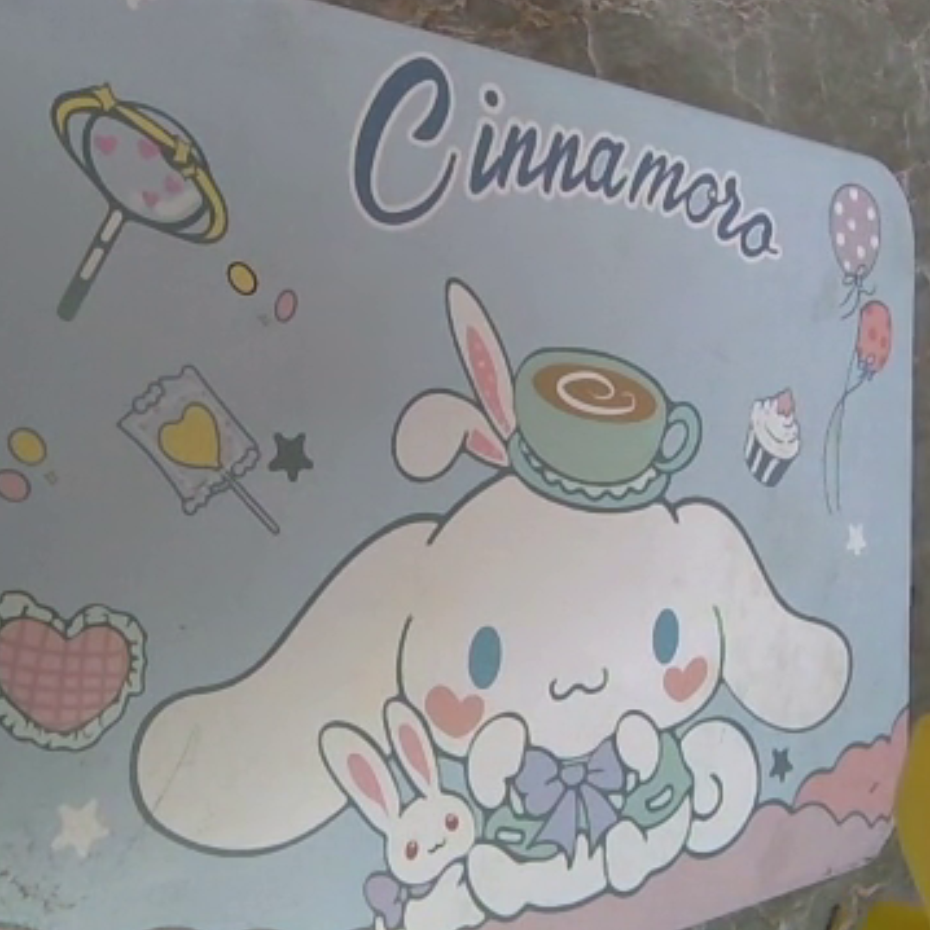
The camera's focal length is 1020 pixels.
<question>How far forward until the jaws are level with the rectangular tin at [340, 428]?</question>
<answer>0.041 metres</answer>
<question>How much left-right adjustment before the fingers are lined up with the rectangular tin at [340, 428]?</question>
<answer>left 0.006 metres</answer>
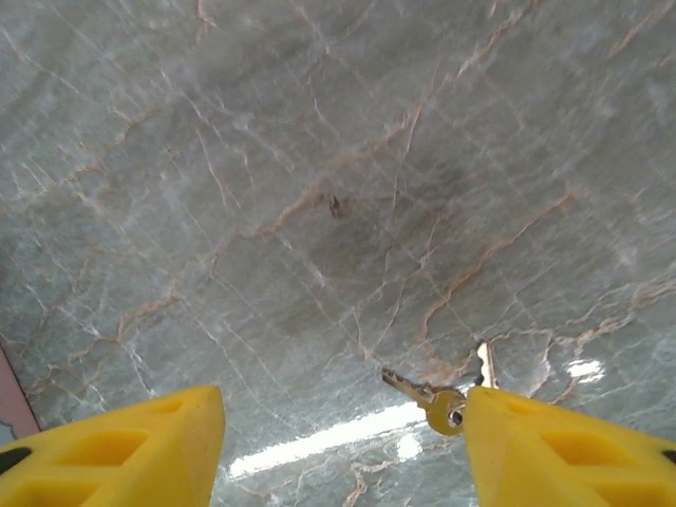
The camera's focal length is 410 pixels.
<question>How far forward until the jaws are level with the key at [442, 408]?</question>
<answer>0.030 metres</answer>
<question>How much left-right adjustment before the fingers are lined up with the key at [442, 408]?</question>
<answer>right 0.032 metres</answer>
